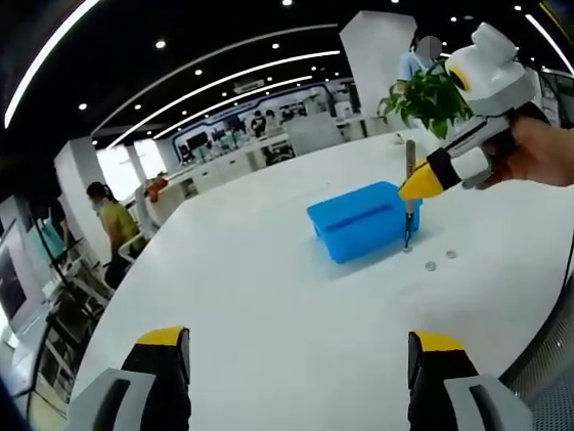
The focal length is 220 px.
Q: What's the distance to point (290,90) from the camera position (inches)? Round it.
A: Approximately 185 inches.
Q: What's the distance to point (418,227) from the camera position (inches)? Round it.
A: Approximately 12 inches.
Q: What's the distance to point (190,208) from the camera position (inches)? Round it.
A: Approximately 36 inches.
Q: What's the distance to point (445,232) from the camera position (inches)? Round it.
A: Approximately 11 inches.
Q: What's the distance to point (184,371) from the camera position (inches)? Round it.
A: Approximately 3 inches.
Q: What's the distance to point (280,100) from the camera position (inches)? Round it.
A: Approximately 185 inches.
